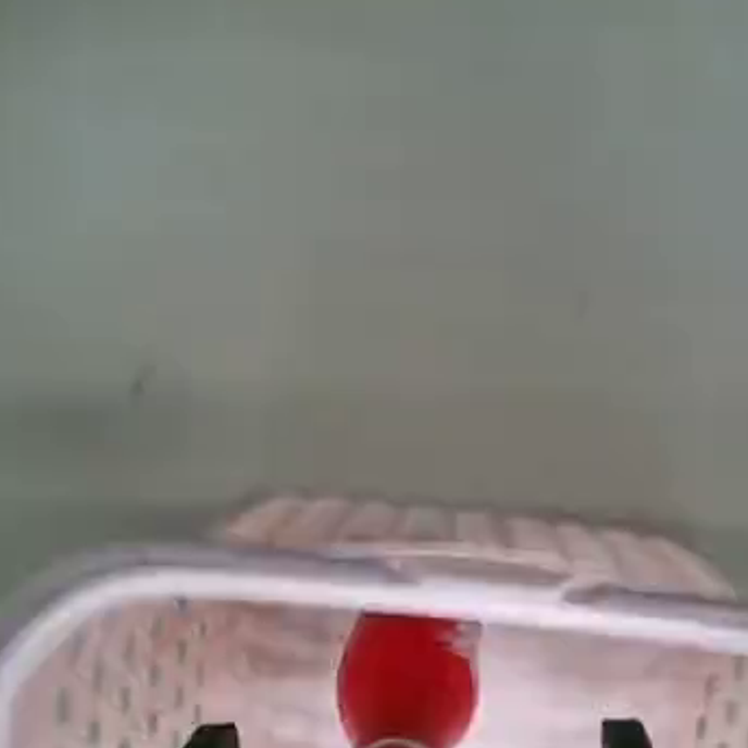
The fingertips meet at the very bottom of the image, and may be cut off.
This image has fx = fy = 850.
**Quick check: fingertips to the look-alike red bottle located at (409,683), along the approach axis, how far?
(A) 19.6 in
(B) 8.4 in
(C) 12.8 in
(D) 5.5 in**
(D)

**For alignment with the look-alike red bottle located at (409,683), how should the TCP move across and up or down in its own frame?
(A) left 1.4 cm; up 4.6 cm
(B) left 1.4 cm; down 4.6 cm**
(B)

